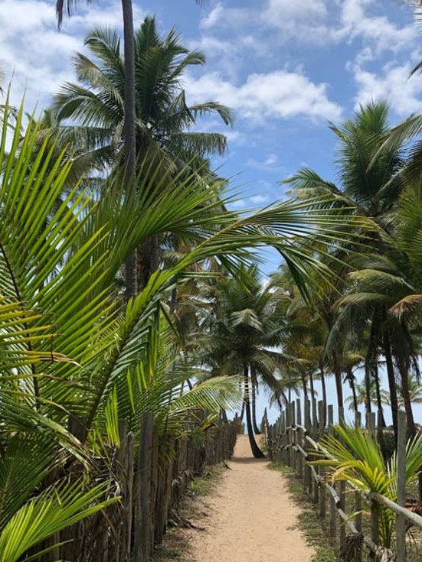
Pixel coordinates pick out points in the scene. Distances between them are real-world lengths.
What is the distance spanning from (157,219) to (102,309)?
54 centimetres

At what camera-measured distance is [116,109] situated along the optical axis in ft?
49.0

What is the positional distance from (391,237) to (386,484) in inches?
451

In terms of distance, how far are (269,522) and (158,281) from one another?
24.4 feet

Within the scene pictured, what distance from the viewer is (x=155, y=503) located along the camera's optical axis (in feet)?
22.2

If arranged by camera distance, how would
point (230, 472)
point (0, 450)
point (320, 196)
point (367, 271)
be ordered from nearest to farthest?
1. point (0, 450)
2. point (320, 196)
3. point (367, 271)
4. point (230, 472)

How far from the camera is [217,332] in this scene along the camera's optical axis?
24.1 meters

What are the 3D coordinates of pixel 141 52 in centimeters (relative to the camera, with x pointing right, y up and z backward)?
(-165, 547, -1528)

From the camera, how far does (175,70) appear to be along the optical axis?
15.1 m

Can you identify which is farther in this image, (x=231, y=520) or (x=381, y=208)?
(x=381, y=208)

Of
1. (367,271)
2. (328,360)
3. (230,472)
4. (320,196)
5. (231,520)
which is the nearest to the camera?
(320,196)

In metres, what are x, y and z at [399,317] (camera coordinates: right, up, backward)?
(3.94, -0.77, -12.73)

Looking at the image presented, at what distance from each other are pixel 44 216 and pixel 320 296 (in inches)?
60.0

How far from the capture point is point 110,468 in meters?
3.31

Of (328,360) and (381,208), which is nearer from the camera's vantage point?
(381,208)

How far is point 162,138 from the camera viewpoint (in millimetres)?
15654

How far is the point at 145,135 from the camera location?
1453 cm

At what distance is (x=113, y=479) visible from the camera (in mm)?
3261

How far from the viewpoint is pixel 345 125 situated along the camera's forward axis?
58.1ft

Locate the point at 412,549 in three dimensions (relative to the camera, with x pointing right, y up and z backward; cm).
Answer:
(236, -316, -702)

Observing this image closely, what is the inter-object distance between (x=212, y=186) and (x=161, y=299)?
2.21 feet

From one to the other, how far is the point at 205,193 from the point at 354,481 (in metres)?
2.86

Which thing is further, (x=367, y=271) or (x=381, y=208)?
(x=381, y=208)
